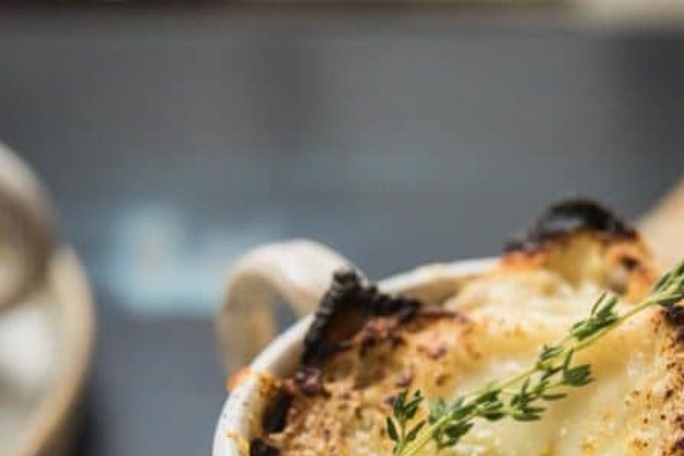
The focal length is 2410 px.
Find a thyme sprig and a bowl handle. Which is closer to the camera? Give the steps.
Thyme sprig: at (522, 395), depth ≈ 45.9 cm
Bowl handle: at (267, 289), depth ≈ 53.1 cm
Comparison: 45.9 < 53.1
Answer: thyme sprig
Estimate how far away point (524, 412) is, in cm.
46.1
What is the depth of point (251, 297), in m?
0.535
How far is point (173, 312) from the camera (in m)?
0.702
